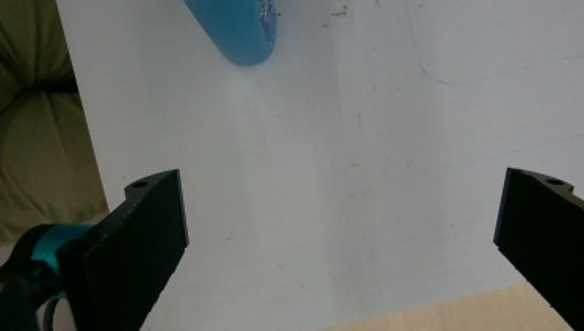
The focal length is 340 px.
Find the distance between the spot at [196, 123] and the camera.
30.5 centimeters

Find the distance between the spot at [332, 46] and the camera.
30.0 centimeters

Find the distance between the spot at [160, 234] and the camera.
8.4 centimeters

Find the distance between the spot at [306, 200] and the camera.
30.7 centimeters

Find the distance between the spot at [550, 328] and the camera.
32.2 centimeters

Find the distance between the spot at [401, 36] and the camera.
29.9 centimeters

